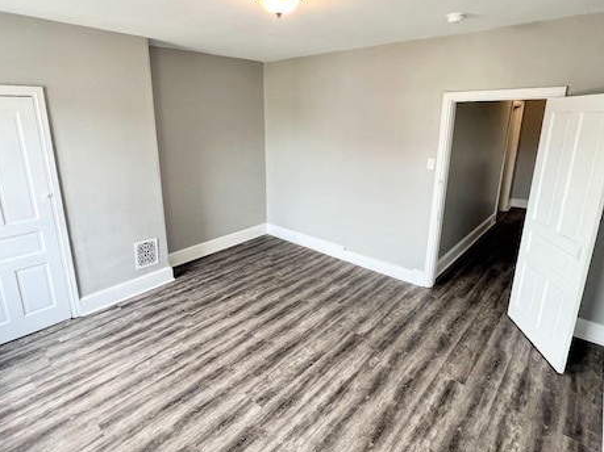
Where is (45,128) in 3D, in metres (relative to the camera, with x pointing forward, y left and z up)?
(2.53, 2.08, 0.80)

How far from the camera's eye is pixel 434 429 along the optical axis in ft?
6.93

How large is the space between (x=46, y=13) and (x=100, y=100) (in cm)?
71

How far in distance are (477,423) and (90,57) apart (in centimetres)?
396

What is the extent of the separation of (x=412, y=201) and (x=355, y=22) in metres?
1.89

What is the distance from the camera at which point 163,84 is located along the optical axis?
3519 millimetres

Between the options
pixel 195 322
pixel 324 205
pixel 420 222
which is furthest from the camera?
pixel 324 205

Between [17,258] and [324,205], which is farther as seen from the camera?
[324,205]

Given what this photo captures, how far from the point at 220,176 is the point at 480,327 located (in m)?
3.39

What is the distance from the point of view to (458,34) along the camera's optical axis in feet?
9.62

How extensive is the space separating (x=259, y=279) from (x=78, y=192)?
203 cm

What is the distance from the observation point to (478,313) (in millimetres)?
3279

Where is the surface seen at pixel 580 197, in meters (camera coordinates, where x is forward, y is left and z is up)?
(2.35, -1.92, 0.21)

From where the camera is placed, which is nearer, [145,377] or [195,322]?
[145,377]

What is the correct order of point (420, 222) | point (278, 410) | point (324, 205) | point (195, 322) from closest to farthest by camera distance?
point (278, 410), point (195, 322), point (420, 222), point (324, 205)

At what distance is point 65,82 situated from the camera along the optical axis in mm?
2572

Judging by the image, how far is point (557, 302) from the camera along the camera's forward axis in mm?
2550

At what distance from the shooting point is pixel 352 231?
4236mm

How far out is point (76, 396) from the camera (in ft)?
7.43

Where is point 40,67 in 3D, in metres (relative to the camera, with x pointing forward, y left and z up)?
(2.43, 2.07, 1.26)

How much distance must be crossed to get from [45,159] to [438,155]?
11.6 feet

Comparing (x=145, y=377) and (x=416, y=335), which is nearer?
(x=145, y=377)

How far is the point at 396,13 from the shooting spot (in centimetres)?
234
